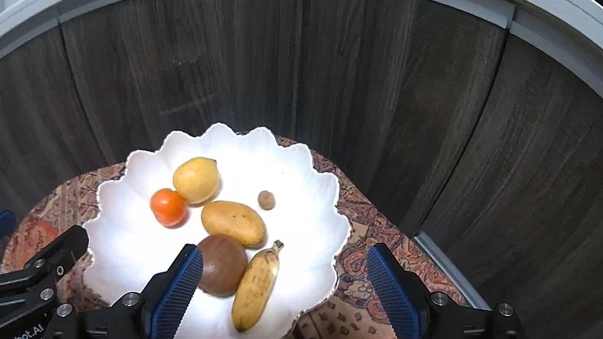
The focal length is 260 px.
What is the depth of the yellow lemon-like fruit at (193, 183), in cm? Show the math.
Physical size ≈ 5.6 cm
Opposite edges: (179, 193), (217, 167)
Apparent size = √((217 - 179)² + (193 - 167)²) = 46 px
Distance = focal length · physical size / apparent size = 260 · 5.6 / 46 = 31.7 cm
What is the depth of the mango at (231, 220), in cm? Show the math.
Physical size ≈ 7.6 cm
Opposite edges: (202, 209), (266, 234)
Apparent size = √((266 - 202)² + (234 - 209)²) = 69 px
Distance = focal length · physical size / apparent size = 260 · 7.6 / 69 = 28.6 cm
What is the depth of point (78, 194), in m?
0.321
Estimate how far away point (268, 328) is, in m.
0.182
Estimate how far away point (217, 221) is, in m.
0.260
